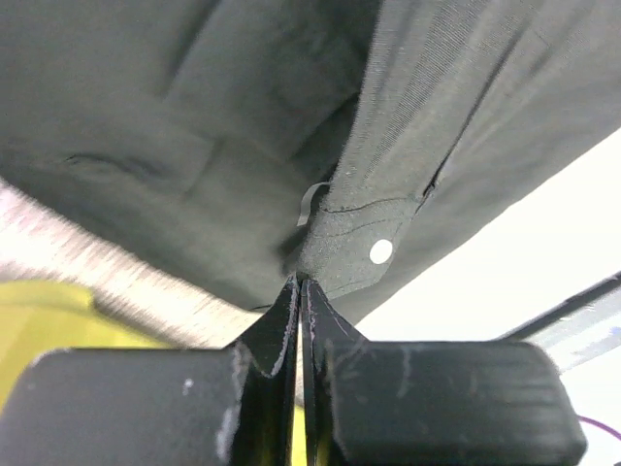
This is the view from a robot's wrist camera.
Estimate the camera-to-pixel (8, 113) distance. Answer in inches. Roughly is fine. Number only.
6
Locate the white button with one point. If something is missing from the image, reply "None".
(381, 252)
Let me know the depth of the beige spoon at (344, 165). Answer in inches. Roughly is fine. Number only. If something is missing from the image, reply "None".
None
